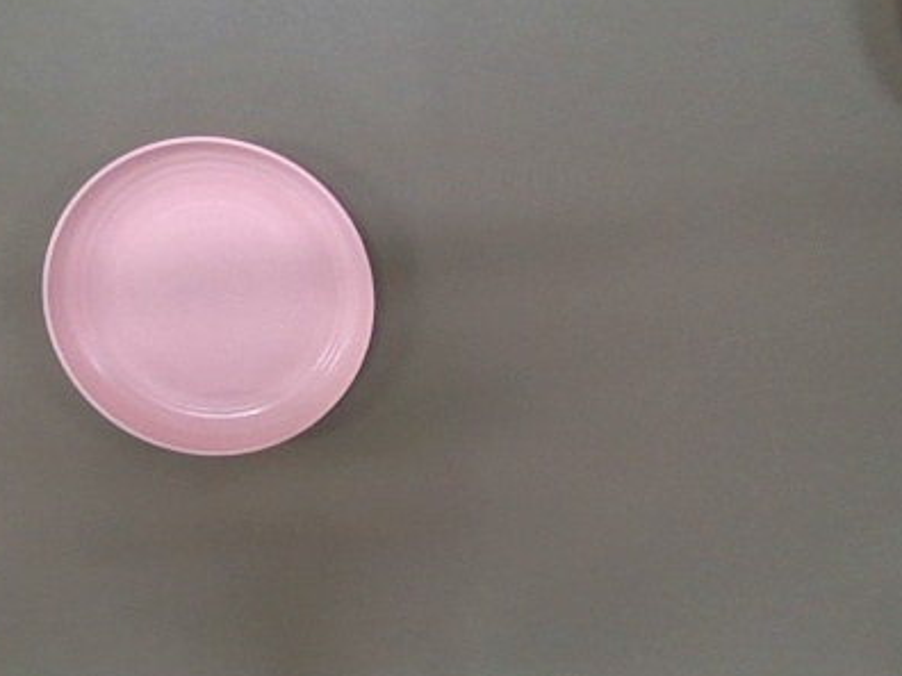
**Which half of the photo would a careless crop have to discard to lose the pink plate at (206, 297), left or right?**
Left.

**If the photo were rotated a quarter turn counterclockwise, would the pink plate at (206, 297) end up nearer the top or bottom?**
Bottom.

